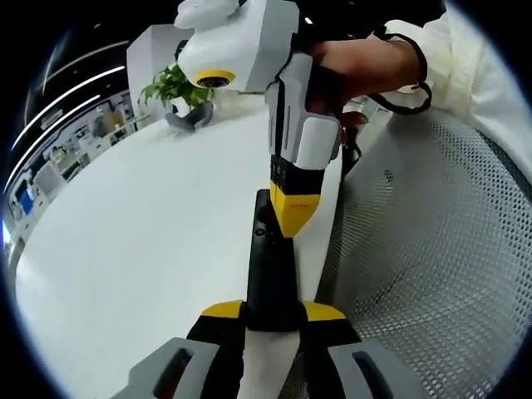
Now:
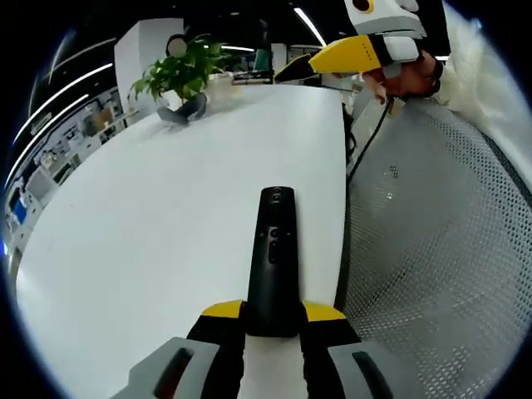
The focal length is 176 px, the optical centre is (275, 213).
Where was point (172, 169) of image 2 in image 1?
[176, 172]
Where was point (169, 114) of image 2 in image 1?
[176, 120]
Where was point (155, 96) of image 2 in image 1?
[165, 101]
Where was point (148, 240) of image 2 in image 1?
[148, 234]
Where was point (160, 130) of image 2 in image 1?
[168, 135]
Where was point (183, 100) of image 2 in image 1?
[190, 108]
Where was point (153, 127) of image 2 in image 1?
[161, 132]
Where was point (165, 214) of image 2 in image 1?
[166, 211]
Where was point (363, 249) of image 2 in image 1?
[351, 250]
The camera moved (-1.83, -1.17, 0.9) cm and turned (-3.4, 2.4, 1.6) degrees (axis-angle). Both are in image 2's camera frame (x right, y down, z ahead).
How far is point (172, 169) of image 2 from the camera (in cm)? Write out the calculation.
Match in image 1: (176, 172)
Lens distortion: too large to triangulate
Depth by eye ≈ 26.4 cm
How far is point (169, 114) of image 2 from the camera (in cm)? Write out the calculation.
Match in image 1: (176, 120)
Lens distortion: too large to triangulate
Depth by eye ≈ 37.4 cm
